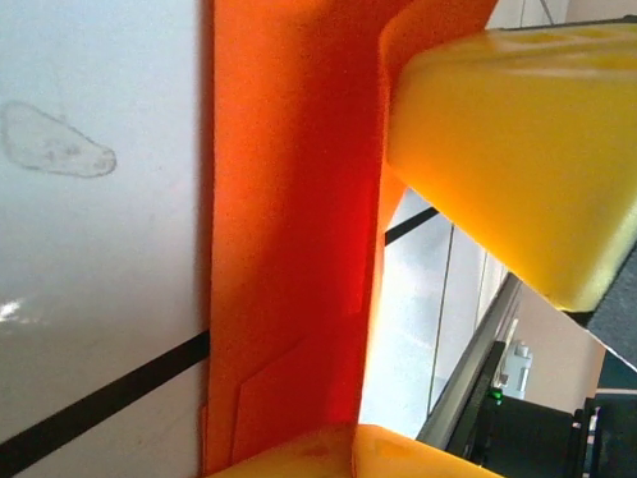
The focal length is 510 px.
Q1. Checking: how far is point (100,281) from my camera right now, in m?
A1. Point (100,281) sits about 0.05 meters away.

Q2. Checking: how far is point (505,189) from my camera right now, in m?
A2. Point (505,189) sits about 0.07 meters away.

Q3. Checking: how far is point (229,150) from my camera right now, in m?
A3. Point (229,150) sits about 0.06 meters away.

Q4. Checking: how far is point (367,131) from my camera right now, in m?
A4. Point (367,131) sits about 0.08 meters away.

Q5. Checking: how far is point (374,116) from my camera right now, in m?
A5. Point (374,116) sits about 0.08 meters away.

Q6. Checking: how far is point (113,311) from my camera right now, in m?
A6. Point (113,311) sits about 0.05 meters away.

